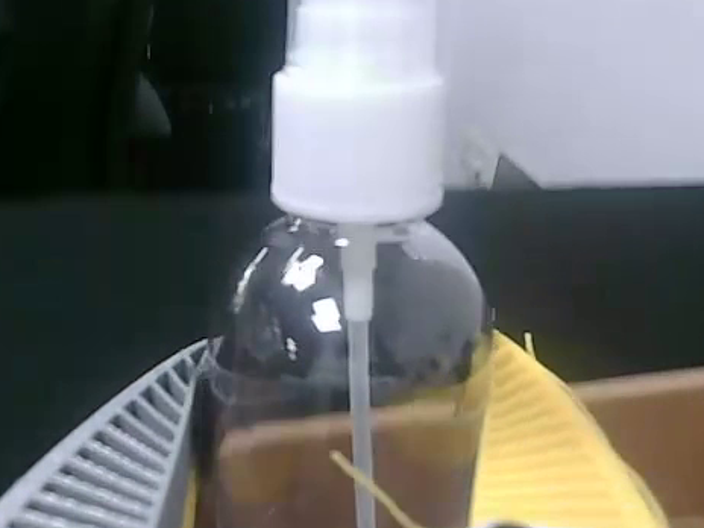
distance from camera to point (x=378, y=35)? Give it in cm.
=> Roughly 8.4 centimetres
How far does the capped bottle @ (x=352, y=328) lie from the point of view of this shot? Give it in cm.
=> Roughly 9.3 centimetres
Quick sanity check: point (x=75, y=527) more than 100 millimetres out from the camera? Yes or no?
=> No
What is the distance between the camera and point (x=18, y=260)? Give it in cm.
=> Roughly 30.6 centimetres
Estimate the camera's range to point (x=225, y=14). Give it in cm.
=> Roughly 159.1 centimetres
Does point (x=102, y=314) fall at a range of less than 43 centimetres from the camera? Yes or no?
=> Yes
